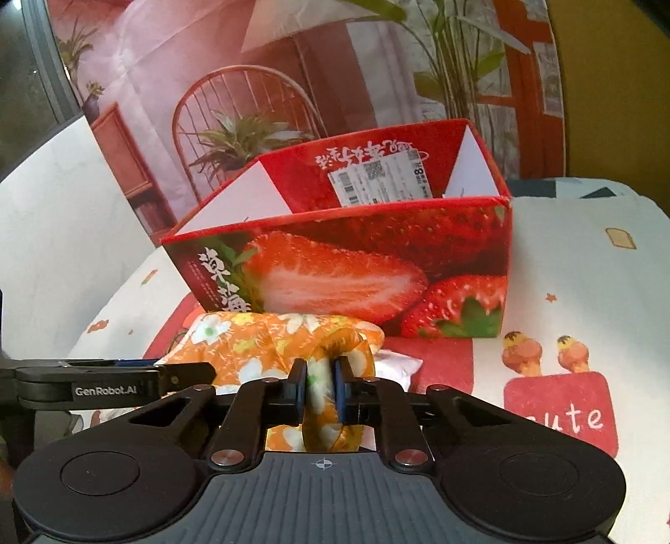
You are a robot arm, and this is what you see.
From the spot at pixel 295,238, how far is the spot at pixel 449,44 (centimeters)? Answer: They're about 49.7 cm apart.
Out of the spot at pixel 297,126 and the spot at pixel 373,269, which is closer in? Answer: The spot at pixel 373,269 is the nearer one.
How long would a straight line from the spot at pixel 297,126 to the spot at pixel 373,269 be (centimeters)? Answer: ~51.2 cm
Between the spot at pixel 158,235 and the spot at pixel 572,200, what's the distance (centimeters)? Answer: I'd say 112.0 cm.
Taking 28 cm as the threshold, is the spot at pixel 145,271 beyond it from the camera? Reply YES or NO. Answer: YES
